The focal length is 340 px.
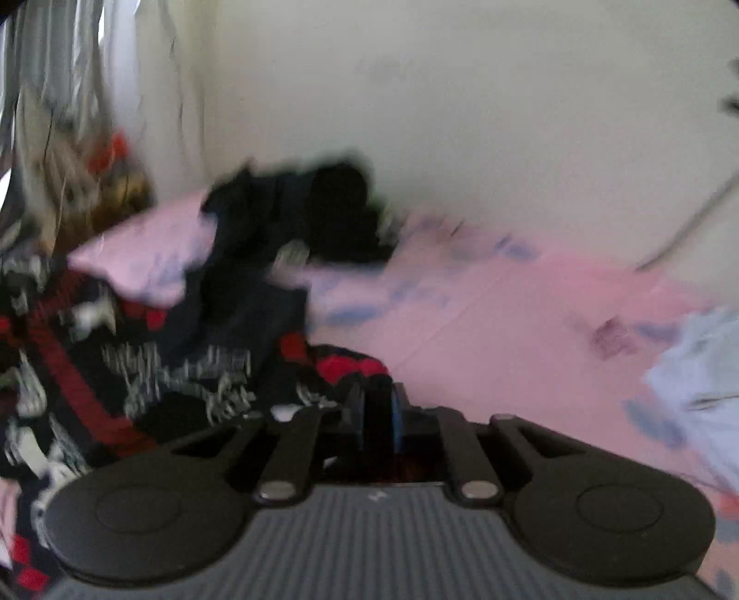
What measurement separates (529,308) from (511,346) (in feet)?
0.169

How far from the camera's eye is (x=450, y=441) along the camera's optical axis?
7.4 centimetres

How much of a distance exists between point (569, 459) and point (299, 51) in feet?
1.838

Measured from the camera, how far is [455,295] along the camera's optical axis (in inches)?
10.92

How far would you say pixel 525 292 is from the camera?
27.6 centimetres

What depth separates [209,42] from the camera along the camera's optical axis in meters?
0.464

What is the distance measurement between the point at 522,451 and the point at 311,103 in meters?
0.529

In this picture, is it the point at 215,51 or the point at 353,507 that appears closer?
the point at 353,507

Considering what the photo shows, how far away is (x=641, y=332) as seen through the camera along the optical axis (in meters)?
0.219

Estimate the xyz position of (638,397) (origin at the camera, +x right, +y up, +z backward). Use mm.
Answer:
(174, -54, -172)

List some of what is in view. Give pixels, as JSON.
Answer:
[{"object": "pale blue cloth", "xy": [702, 369]}]

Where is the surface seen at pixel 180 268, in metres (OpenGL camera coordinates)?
(-0.225, 0.054, -0.350)

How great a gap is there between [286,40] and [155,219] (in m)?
0.388

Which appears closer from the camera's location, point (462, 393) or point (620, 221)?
point (462, 393)

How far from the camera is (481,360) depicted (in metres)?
0.216

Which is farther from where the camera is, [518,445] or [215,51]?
[215,51]

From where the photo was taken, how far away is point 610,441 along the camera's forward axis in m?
0.152

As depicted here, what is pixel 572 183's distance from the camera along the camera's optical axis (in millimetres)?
301
